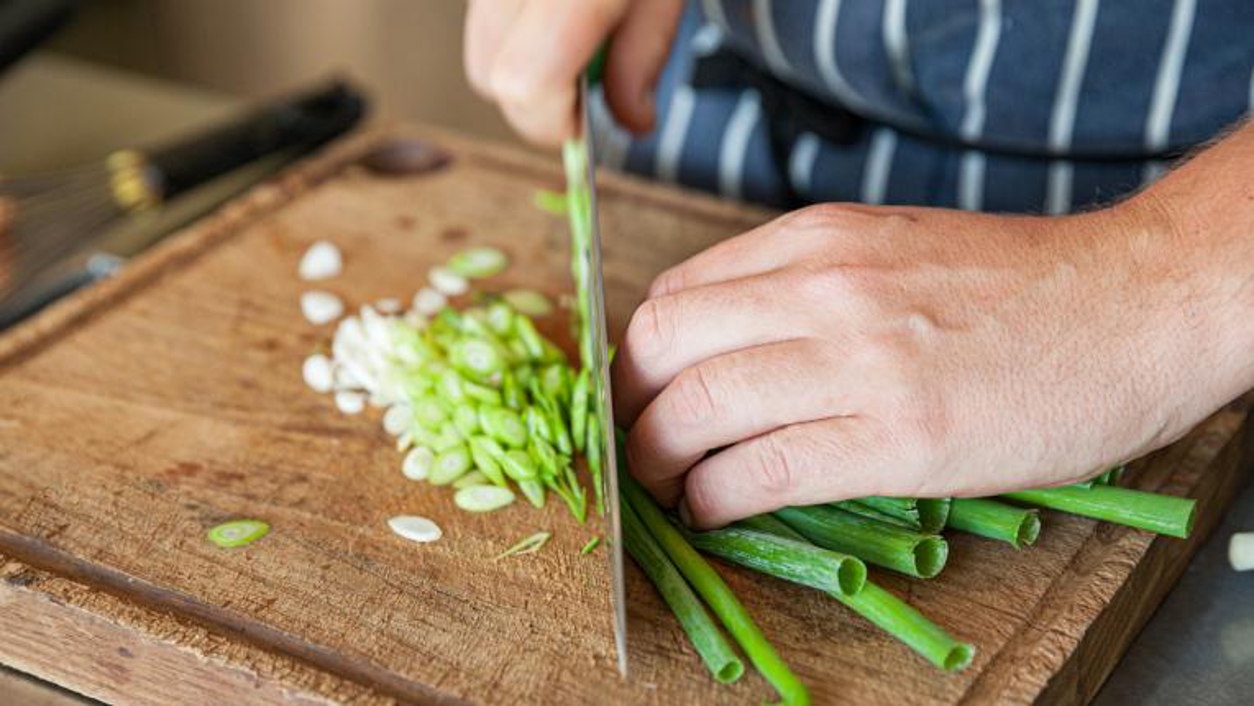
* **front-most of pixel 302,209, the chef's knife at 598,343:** chef's knife at 598,343
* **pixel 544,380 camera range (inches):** 24
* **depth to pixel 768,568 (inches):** 21
